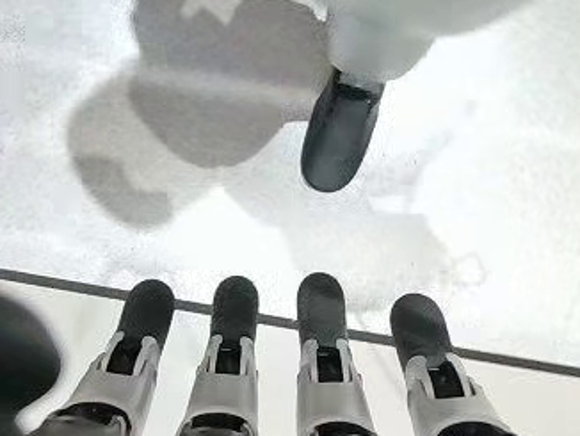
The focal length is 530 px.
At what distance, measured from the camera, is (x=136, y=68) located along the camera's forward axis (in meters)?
0.600

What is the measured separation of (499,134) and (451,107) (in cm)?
6.1

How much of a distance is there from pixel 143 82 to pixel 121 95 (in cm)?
2.8

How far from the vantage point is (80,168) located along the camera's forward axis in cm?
60.9

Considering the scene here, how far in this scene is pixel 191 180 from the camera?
61.6 cm

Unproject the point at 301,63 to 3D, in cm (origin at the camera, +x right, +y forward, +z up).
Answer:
(1.0, 60.5, 16.2)

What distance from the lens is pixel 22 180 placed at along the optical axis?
0.607 metres

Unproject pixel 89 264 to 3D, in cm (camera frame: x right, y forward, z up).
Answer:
(-24.1, 62.0, -5.4)

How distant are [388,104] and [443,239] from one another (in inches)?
6.46

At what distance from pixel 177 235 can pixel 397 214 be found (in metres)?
0.256

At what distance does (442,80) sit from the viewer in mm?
616

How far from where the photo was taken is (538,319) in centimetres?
65.1

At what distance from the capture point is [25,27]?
23.31 inches

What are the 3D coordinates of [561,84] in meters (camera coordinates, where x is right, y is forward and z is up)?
(0.282, 0.622, 0.136)

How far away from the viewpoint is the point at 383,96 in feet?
2.021

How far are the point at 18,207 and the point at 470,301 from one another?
0.546 meters

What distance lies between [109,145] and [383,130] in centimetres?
30.7

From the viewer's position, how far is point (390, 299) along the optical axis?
642mm
